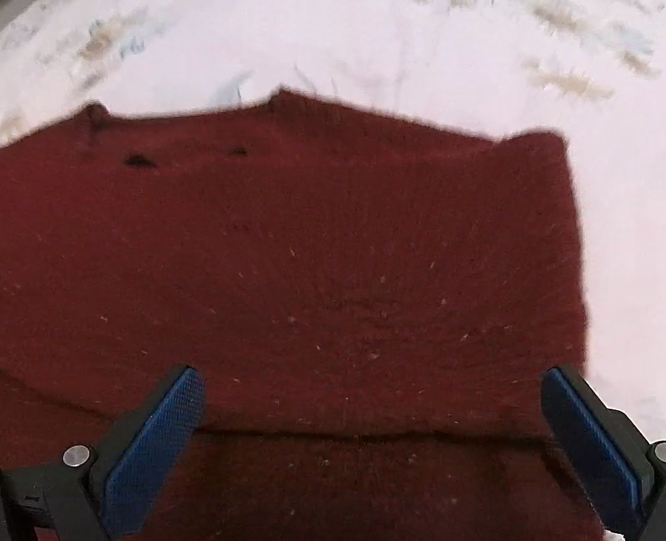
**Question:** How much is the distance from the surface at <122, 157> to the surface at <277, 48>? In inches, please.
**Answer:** 6.6

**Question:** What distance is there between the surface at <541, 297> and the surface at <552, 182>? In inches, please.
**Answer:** 2.6

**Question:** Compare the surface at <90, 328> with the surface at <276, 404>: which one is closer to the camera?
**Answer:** surface at <276, 404>

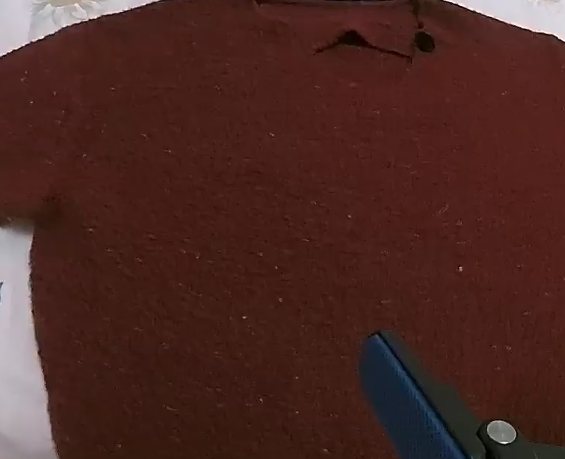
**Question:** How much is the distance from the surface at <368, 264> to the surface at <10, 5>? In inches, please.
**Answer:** 15.5

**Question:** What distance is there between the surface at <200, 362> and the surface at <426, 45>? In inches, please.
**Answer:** 12.4

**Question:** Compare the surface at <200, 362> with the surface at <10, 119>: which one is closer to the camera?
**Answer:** surface at <200, 362>

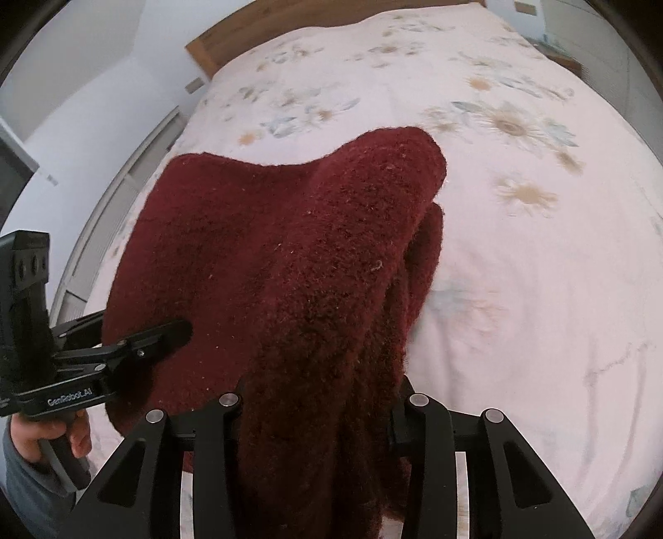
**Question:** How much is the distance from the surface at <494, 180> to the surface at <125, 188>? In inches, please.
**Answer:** 73.0

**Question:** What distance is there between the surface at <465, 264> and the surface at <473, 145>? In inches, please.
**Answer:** 7.6

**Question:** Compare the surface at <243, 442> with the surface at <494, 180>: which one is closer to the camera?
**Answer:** surface at <243, 442>

